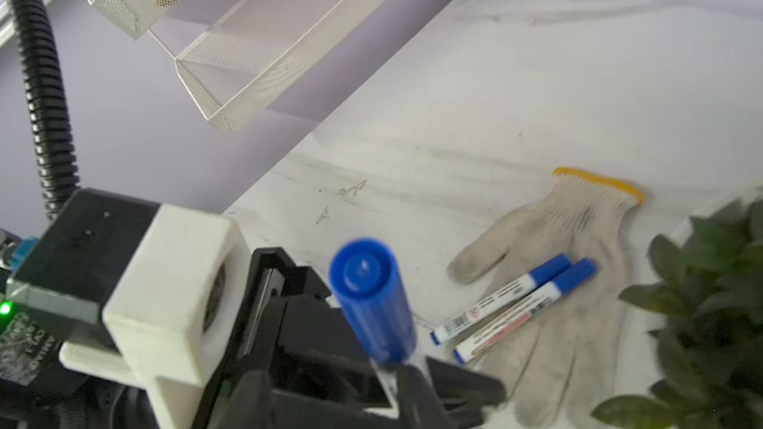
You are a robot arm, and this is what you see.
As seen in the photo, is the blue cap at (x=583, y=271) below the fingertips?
no
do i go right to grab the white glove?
yes
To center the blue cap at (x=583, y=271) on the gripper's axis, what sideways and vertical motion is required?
21.8 cm to the right, then 13.7 cm down
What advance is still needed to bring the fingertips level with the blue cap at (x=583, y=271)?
around 19.5 cm
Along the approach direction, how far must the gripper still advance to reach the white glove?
around 15.3 cm
